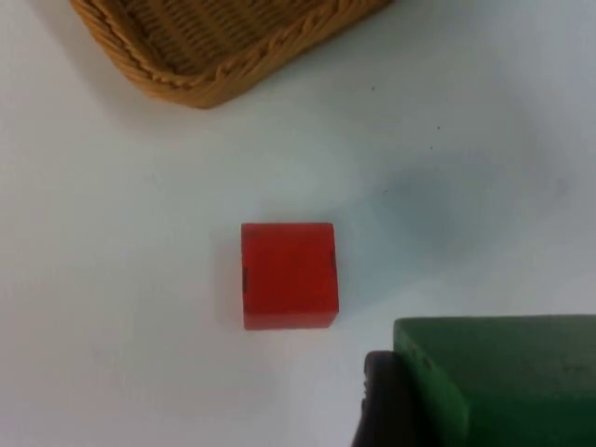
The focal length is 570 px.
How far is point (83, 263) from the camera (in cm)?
33.5
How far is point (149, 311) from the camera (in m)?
0.329
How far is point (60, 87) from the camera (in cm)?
37.0
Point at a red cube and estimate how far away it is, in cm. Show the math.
Position in the image: (289, 258)
Edges: (288, 223), (291, 326)
Size in pixels = √((291 - 288)² + (326 - 223)²) = 103 px
Actual size ≈ 5.6 cm
Depth = focal length · actual size / size in pixels = 570 · 5.6 / 103 = 31.0 cm
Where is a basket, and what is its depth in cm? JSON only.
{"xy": [196, 53], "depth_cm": 37.0}
